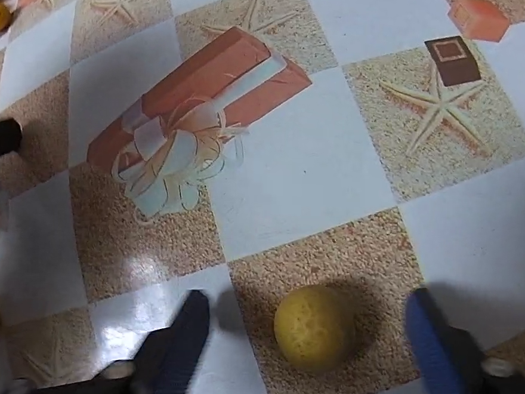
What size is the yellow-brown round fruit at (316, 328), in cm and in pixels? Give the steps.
Actual size ≈ 2.4 cm
Edges: (274, 333), (353, 325)
Size in the image = √((353 − 274)² + (333 − 325)²) = 79 px
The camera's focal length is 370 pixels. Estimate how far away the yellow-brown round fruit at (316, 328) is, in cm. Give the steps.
Distance = focal length × actual size / size in the image = 370 × 2.4 / 79 = 11.2 cm
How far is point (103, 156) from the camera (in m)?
0.15
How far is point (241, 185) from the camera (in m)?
0.14
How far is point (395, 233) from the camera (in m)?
0.13
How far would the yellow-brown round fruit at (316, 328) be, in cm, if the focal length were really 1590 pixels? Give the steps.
Distance = focal length × actual size / size in the image = 1590 × 2.4 / 79 = 48.3 cm
